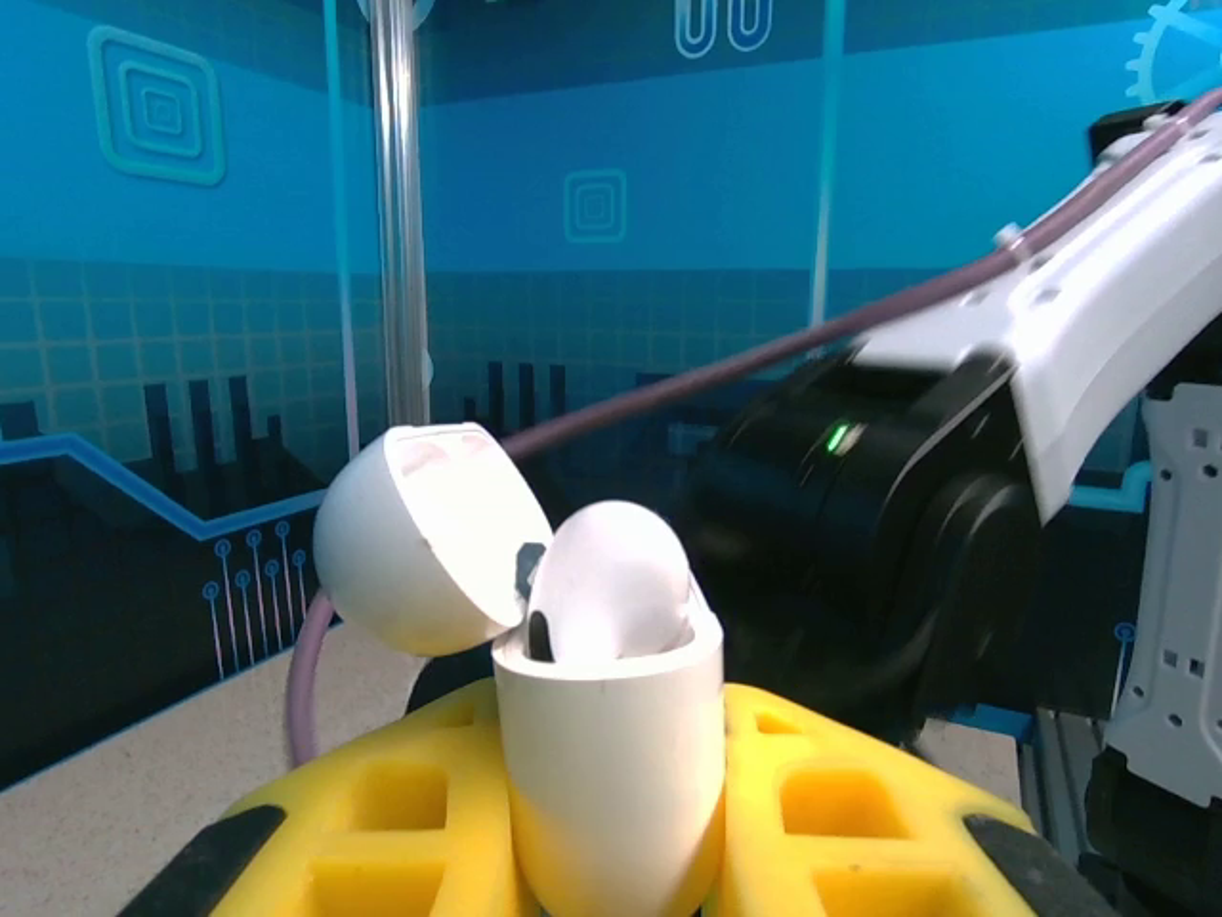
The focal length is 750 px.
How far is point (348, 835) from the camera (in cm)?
5.9
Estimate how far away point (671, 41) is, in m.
0.734
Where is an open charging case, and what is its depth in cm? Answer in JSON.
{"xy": [608, 734], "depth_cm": 5.9}
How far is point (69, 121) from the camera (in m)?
0.590
